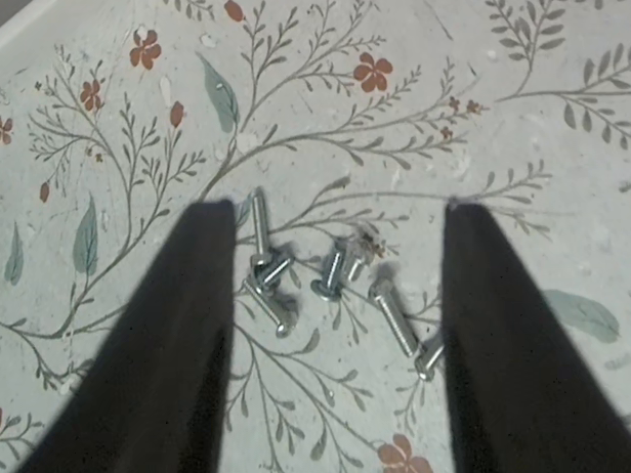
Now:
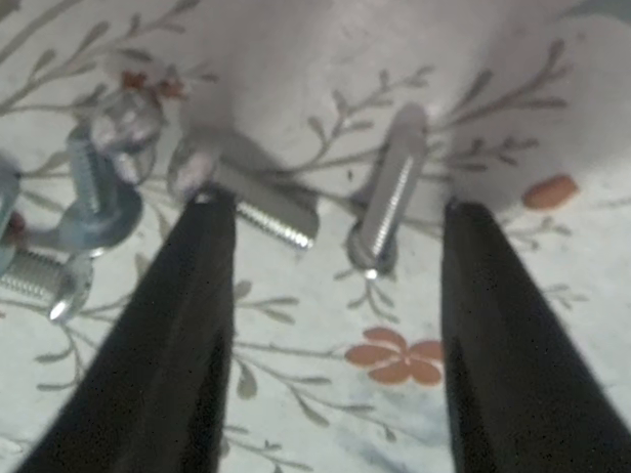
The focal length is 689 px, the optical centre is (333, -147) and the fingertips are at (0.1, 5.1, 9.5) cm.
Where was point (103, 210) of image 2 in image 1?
[331, 289]
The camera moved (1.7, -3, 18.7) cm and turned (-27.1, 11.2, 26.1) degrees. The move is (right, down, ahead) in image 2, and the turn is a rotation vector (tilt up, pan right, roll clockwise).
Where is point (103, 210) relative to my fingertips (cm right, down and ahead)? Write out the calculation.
In image 1: (331, 289)
Lens distortion: small, but non-square pixels can throw off triangulation
Depth by eye ≈ 10.0 cm
Right of the camera ≈ -3.3 cm
Down from the camera ≈ 4.8 cm
Offset = (right, down, depth) − fingertips = (-3.3, 4.8, 10.0) − (0.1, 5.1, 9.5) = (-3.4, -0.3, 0.5) cm
Between the fingers? maybe
